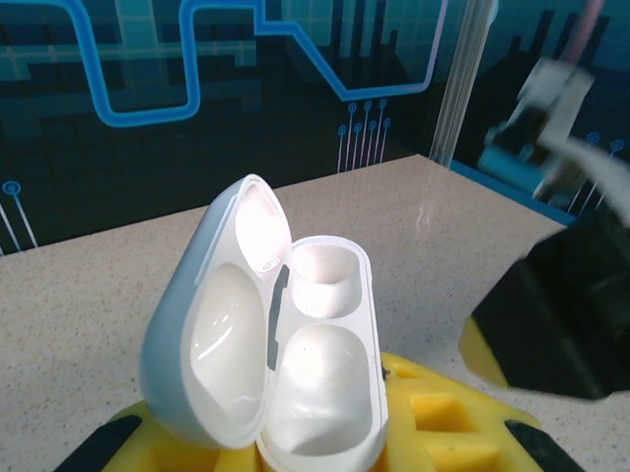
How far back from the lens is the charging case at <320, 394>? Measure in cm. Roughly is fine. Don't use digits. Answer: Seven centimetres.
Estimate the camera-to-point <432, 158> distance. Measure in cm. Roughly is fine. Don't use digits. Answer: Eighty-eight centimetres.
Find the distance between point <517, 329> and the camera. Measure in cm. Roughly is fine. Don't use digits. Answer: Sixteen centimetres.
